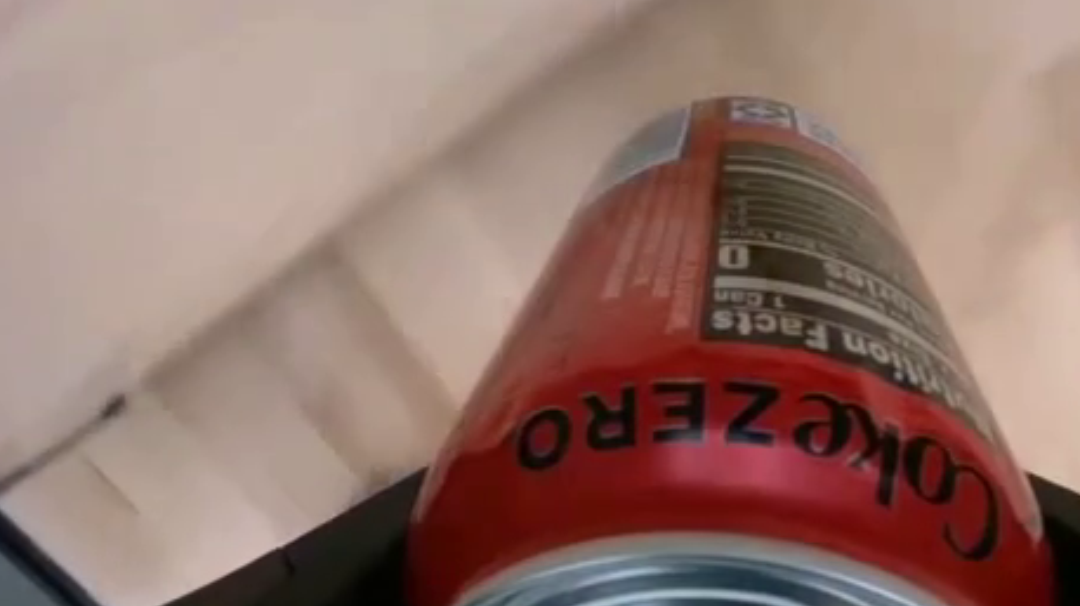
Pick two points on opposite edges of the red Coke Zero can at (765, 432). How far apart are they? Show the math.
Actual size ≈ 5.4 cm
Edge pixels: (451, 432), (998, 432)
Size in the image = 998 − 451 = 547 px
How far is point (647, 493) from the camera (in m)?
0.061
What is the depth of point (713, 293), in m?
0.074
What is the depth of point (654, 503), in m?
0.061
